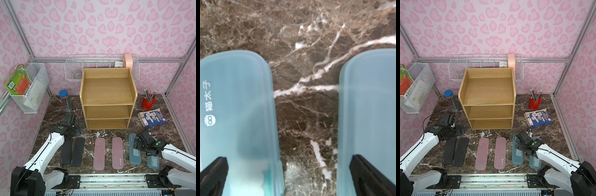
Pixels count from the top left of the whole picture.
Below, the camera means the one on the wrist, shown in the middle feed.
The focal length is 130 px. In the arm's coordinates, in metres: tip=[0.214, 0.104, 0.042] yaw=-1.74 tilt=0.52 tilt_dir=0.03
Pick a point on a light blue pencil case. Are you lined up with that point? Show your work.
Light blue pencil case: at (234, 125)
Where the gripper would land: (295, 148)
Gap right in the picture ≈ -0.059 m
Gap up in the picture ≈ 0.021 m
Picture right, in the arm's axes = (cos(yaw), sin(yaw)) = (cos(-1.74), sin(-1.74)) = (-0.168, -0.986)
Picture up, in the arm's axes = (-sin(yaw), cos(yaw)) = (0.986, -0.168)
Move = gap right × picture right + gap up × picture up = -0.059 × (-0.168, -0.986) + 0.021 × (0.986, -0.168) = (0.031, 0.055) m
Goal = tip + move = (0.214, 0.104) + (0.031, 0.055) = (0.245, 0.159) m
Length of the move = √(0.031² + 0.055²) = 0.063 m
Lined up (within 0.02 m)? 0.063 ≥ 0.02, so no
